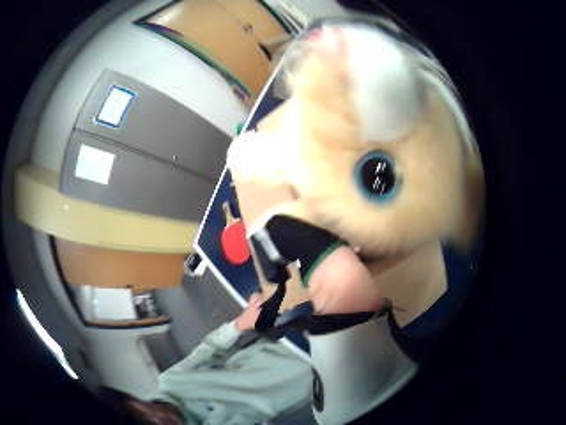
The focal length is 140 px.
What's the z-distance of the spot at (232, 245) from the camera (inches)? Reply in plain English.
The distance from the camera to the spot at (232, 245) is 18.4 inches.
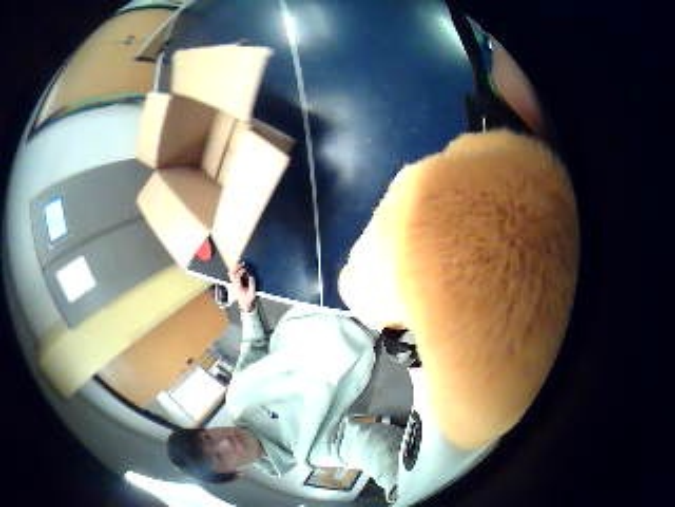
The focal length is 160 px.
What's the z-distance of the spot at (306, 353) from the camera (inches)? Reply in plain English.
The distance from the camera to the spot at (306, 353) is 16.8 inches.
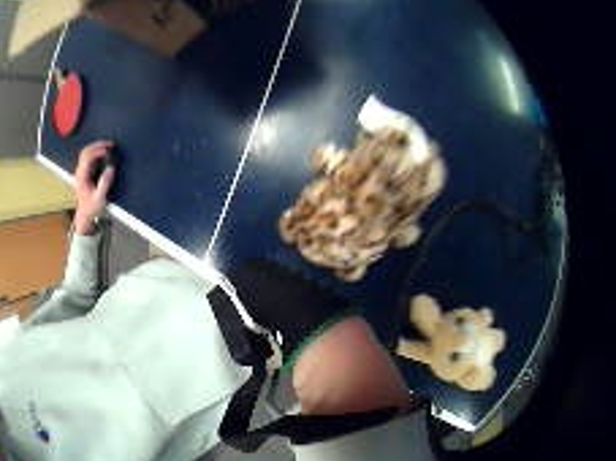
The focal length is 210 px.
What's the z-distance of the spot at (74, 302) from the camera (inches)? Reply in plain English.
The distance from the camera to the spot at (74, 302) is 9.8 inches.
